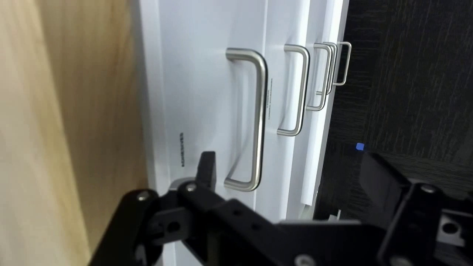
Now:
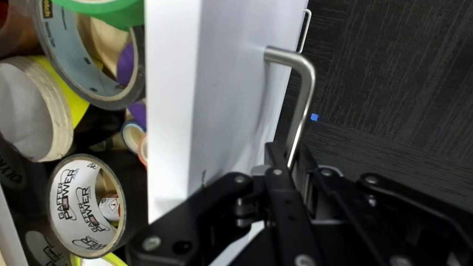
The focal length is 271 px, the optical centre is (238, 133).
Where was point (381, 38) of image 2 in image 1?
[421, 61]
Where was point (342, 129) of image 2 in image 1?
[392, 156]
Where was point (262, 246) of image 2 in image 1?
on the gripper
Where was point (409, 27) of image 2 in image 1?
[449, 47]
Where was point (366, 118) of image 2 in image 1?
[417, 142]
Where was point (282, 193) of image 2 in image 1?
on the gripper
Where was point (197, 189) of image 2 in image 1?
moved
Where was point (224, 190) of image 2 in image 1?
on the gripper
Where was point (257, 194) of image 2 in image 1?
on the gripper
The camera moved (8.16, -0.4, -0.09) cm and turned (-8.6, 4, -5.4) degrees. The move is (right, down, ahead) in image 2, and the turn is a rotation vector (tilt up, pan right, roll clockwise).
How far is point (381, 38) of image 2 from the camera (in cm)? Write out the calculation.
Match in image 1: (421, 61)
Lens distortion: small
Corrected for the turn = (421, 61) rotated by (8.6, -4, 5.4) degrees = (410, 37)
Parallax in x = 410 - 381 = 29 px
Pixels from centre = 410 - 238 = 172 px
Depth = (focal length × move right - pixels from centre × move ahead) / parallax = (271 × 8.16 - 172 × (-0.09)) / 29 = (2211.36 - (-15.48)) / 29 = 2226.84 / 29 = 76.8 cm
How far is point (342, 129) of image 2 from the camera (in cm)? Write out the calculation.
Match in image 1: (392, 156)
Lens distortion: small
Corrected for the turn = (392, 156) rotated by (8.6, -4, 5.4) degrees = (366, 128)
Parallax in x = 366 - 342 = 24 px
Pixels from centre = 366 - 238 = 128 px
Depth = (focal length × move right - pixels from centre × move ahead) / parallax = (271 × 8.16 - 128 × (-0.09)) / 24 = (2211.36 - (-11.52)) / 24 = 2222.88 / 24 = 92.6 cm
